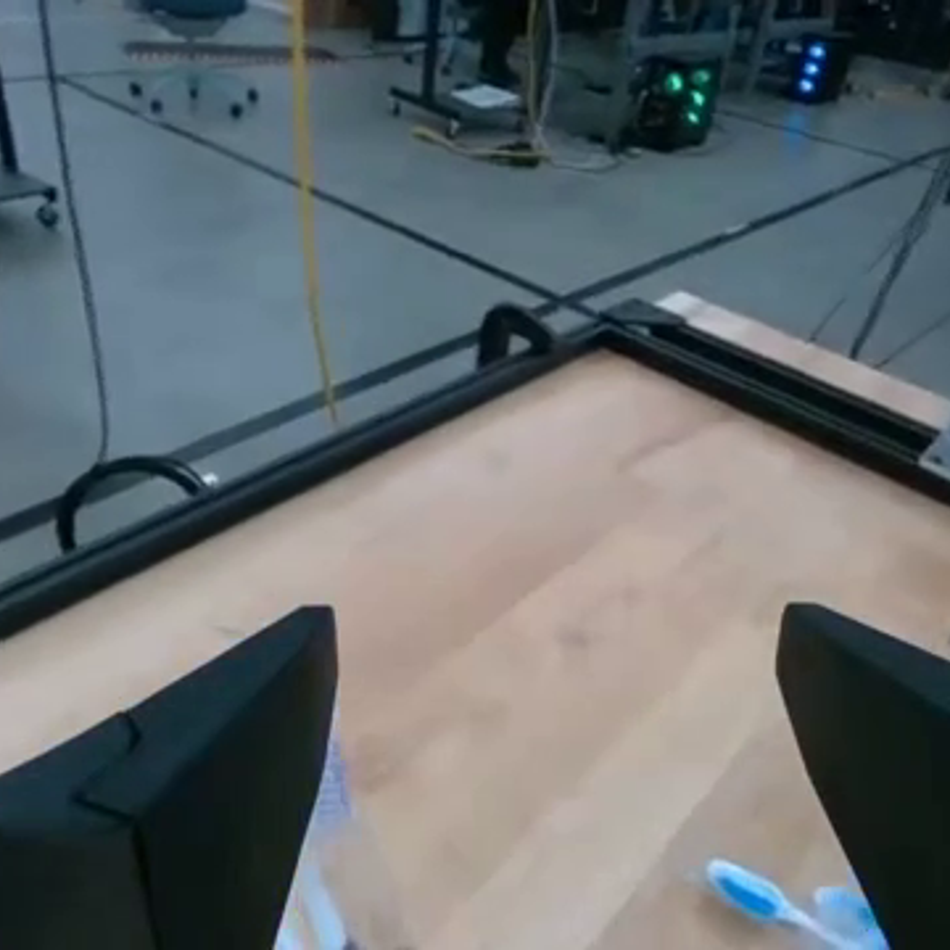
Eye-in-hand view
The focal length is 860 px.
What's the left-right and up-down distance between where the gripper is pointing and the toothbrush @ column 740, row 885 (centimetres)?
right: 10.1 centimetres, then down: 22.5 centimetres
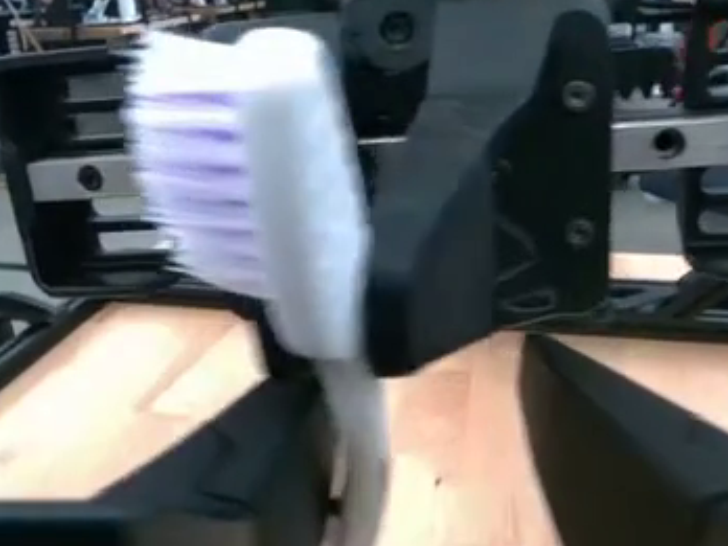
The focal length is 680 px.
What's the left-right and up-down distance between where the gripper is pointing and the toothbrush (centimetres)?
left: 2.6 centimetres, then up: 4.0 centimetres
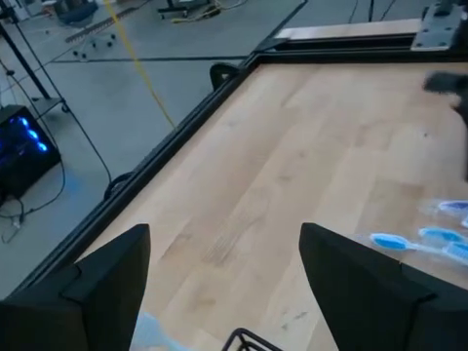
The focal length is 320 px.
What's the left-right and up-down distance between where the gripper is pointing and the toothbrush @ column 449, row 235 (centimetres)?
right: 22.5 centimetres, then down: 9.2 centimetres
